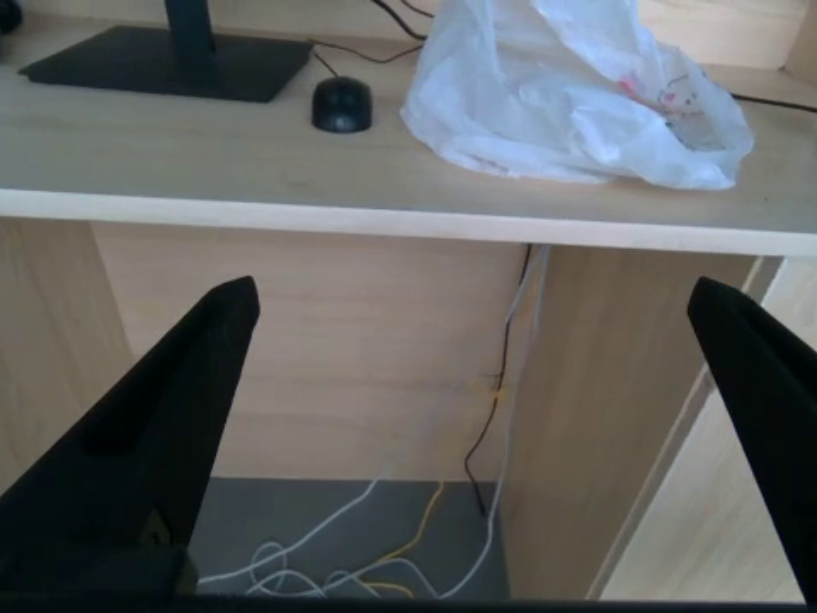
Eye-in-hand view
Edge to edge, how wide is the black mouse? I need it in cm. No need to be exact. Format: JSON -> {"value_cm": 5}
The white plastic shopping bag — depth? I need it in cm. No need to be exact. Format: JSON -> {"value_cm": 36}
What distance is there between the black mouse @ <341, 96> and the white plastic shopping bag @ <552, 96>? I need it in cm. No need to be exact. Format: JSON -> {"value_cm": 19}
